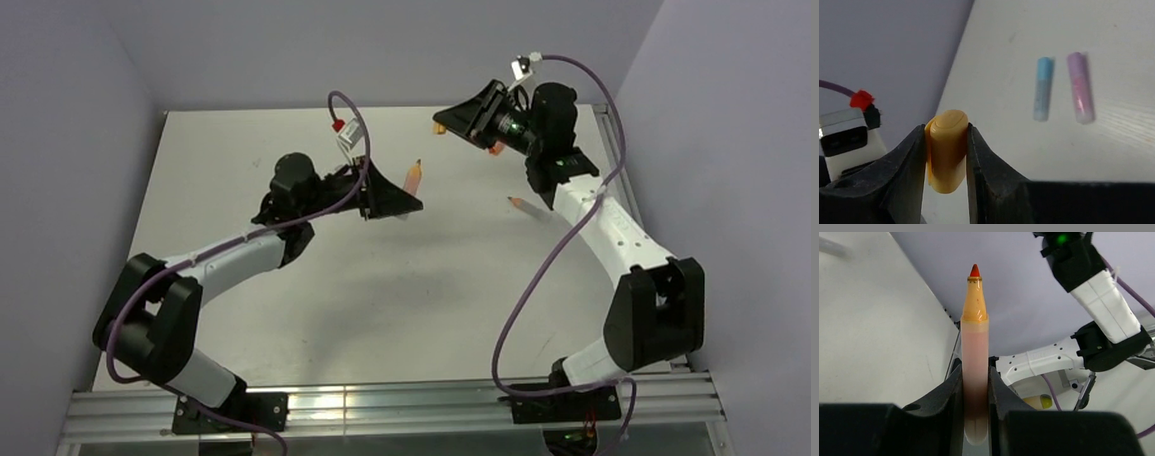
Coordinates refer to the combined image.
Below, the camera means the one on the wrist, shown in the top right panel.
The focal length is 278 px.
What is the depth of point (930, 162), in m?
0.138
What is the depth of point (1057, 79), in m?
0.494
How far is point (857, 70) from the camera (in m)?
0.765
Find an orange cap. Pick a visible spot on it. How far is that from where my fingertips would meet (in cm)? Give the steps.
Where the fingertips would meet: at (946, 131), depth ≈ 14.9 cm
Orange cap: at (948, 149), depth ≈ 12.9 cm
Ahead = object depth - fingertip depth = 12.9 - 14.9 = -2.0 cm
Right of the fingertips ≈ 0.2 cm
Down from the fingertips ≈ 0.6 cm
Distance = √(ahead² + right² + down²) = √((-2.0)² + 0.2² + 0.6²) = 2.1 cm
